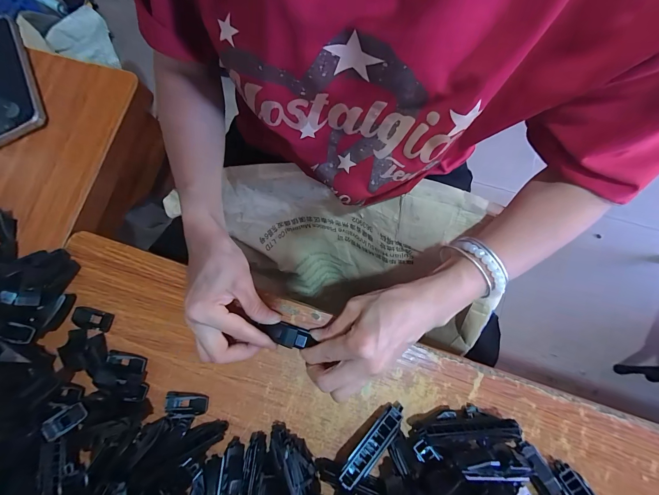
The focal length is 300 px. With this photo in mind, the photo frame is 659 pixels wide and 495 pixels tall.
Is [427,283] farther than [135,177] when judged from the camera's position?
No

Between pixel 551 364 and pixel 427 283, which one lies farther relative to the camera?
pixel 551 364

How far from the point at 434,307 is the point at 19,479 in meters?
0.399

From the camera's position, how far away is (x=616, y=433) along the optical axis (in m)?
0.269

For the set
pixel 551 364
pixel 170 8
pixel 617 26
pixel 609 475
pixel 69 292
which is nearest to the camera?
pixel 617 26

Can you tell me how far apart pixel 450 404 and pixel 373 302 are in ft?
0.420

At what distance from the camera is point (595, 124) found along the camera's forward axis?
0.222 metres

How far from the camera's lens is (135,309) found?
31.8 centimetres

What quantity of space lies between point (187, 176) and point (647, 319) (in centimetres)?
116.1

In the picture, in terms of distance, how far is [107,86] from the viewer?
14.63 inches

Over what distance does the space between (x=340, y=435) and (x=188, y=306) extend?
0.184 m

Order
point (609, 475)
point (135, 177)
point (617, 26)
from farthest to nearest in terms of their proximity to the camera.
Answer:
point (135, 177) → point (609, 475) → point (617, 26)

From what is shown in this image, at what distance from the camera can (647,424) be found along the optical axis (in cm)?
26.9

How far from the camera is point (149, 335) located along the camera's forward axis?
1.027 ft

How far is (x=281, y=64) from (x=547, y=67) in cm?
18.2

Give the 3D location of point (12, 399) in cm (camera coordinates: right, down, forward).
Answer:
(-28.9, 13.8, 27.4)

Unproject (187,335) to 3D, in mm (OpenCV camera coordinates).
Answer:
(-148, 91, 313)

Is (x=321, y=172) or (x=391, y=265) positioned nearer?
(x=321, y=172)

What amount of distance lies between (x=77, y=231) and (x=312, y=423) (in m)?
0.335

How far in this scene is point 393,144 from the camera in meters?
0.279

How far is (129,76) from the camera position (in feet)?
1.204

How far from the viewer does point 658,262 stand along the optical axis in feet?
2.772

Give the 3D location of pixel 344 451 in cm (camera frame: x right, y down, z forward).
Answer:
(1.4, 19.1, 28.2)
